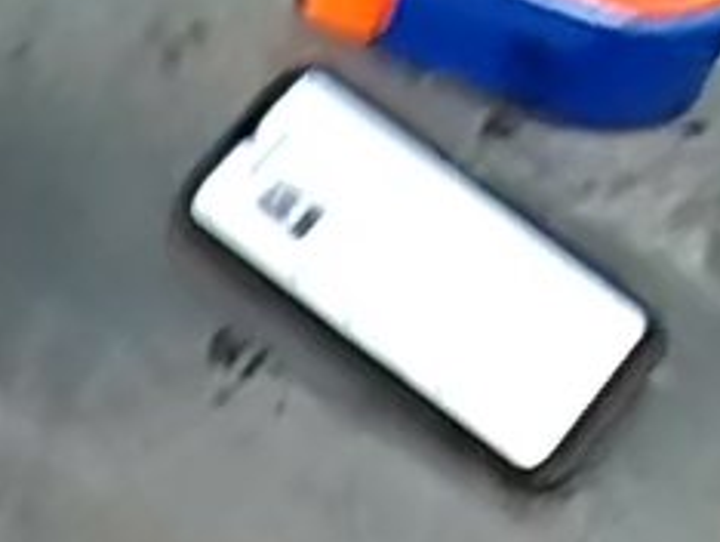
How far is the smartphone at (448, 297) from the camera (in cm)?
64.2
